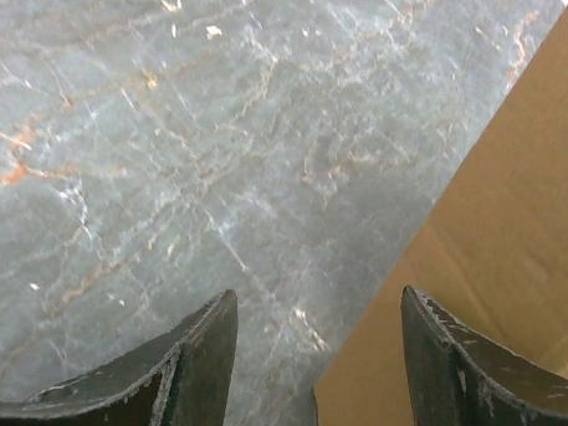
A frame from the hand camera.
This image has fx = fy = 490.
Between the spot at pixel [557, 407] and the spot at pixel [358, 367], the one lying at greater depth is the spot at pixel [358, 367].
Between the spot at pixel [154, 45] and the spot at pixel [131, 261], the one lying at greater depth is the spot at pixel [154, 45].
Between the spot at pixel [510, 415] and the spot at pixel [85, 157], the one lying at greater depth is the spot at pixel [85, 157].
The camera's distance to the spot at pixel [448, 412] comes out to 9.1 centimeters.
